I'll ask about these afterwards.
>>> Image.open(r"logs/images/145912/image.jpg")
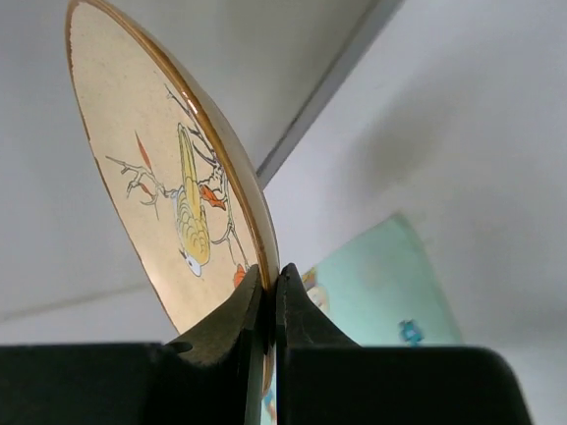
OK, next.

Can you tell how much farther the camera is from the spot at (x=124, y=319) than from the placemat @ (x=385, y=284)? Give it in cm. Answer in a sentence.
The depth gap between the placemat @ (x=385, y=284) and the farther spot at (x=124, y=319) is 57.4 cm.

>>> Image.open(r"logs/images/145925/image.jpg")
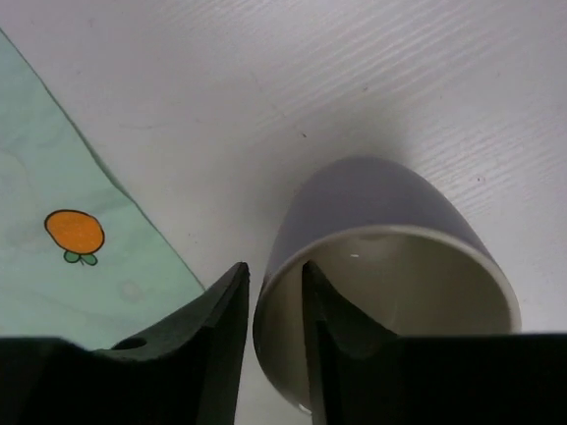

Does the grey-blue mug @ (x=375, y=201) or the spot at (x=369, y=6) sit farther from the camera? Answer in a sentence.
Checking the grey-blue mug @ (x=375, y=201) against the spot at (x=369, y=6), the farther from the camera turns out to be the spot at (x=369, y=6).

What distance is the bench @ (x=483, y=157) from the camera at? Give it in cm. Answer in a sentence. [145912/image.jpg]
Looking through the camera, the bench @ (x=483, y=157) is about 26.1 cm away.

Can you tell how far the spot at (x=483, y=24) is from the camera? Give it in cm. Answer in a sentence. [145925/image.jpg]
The z-distance from the camera to the spot at (x=483, y=24) is 17.3 cm.

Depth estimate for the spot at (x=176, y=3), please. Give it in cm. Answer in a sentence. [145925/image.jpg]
The distance from the camera to the spot at (x=176, y=3) is 17.9 cm.

